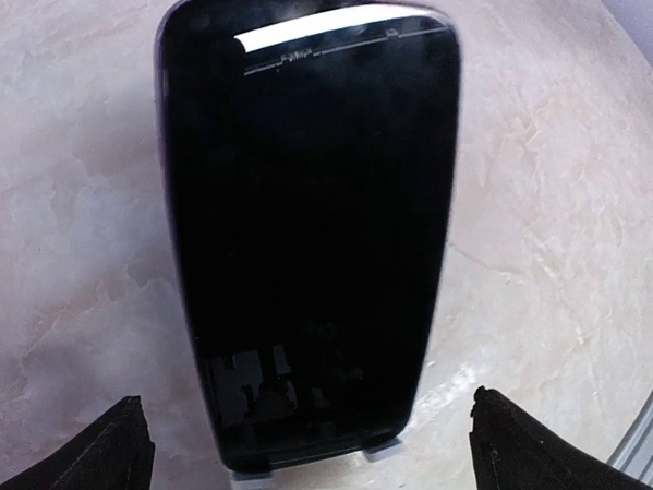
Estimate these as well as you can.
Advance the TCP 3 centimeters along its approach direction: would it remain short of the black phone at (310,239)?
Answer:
no
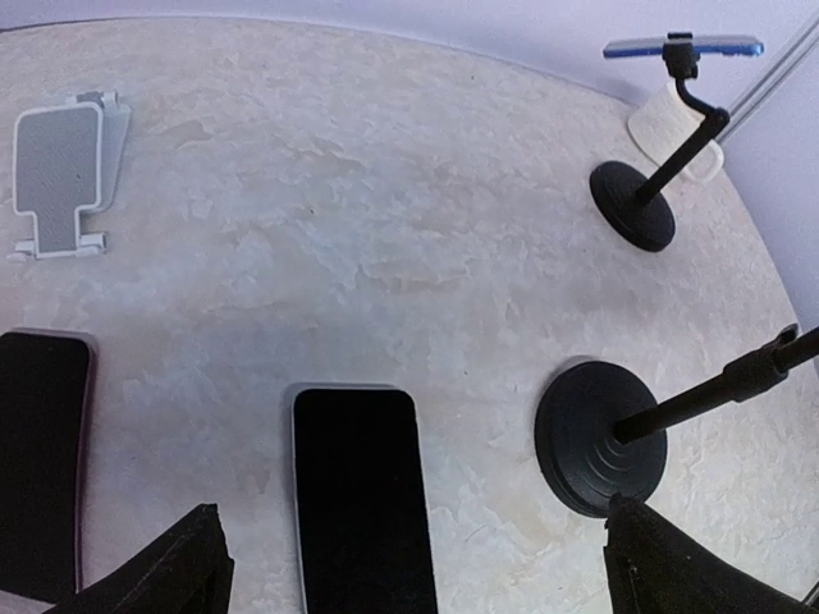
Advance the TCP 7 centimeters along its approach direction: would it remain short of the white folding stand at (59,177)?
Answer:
yes
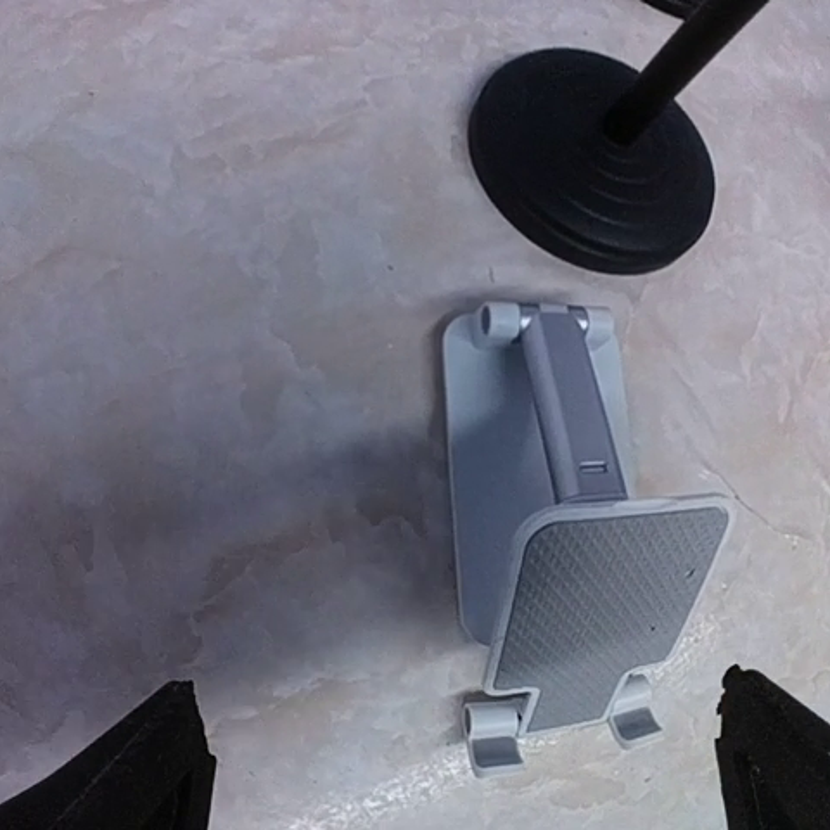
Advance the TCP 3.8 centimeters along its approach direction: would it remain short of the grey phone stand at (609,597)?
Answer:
yes
